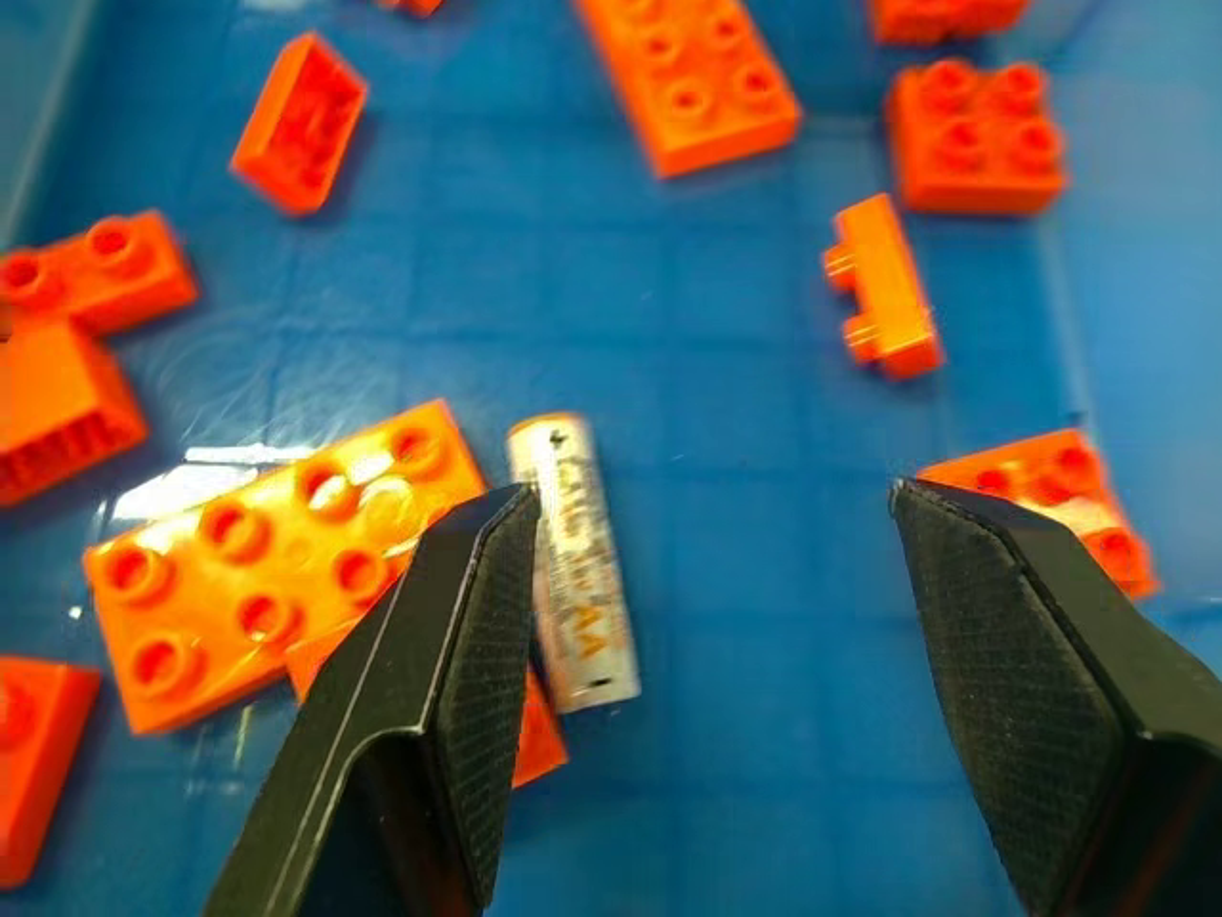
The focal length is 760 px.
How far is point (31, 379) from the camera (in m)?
0.13
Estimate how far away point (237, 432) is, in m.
0.14
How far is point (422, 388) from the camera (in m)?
0.14
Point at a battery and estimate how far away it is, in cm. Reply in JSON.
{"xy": [571, 560], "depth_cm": 12.6}
